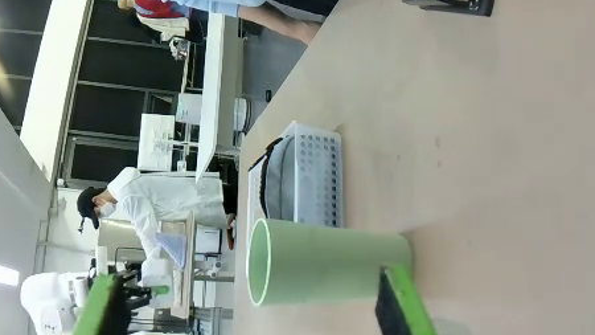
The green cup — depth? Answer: 16.7 in.
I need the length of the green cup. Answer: 6.7 in.
